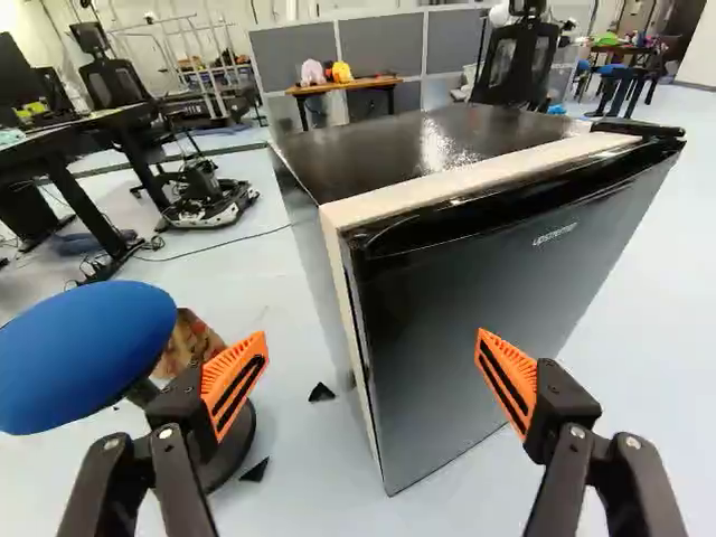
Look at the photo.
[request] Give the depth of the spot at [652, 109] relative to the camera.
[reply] I'd estimate 3.463 metres.
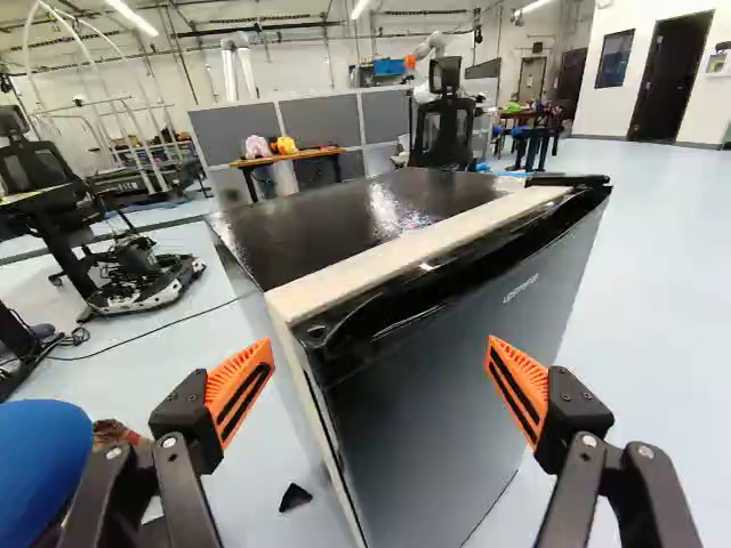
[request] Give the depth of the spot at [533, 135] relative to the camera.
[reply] I'd estimate 3.592 metres.
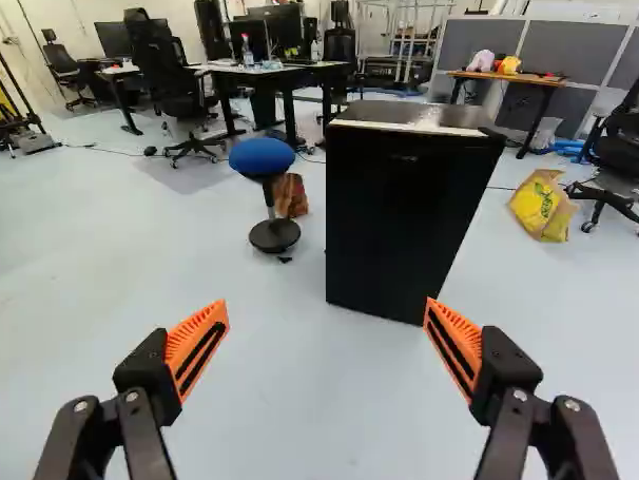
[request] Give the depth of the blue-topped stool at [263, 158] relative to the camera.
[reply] I'd estimate 1.121 metres.
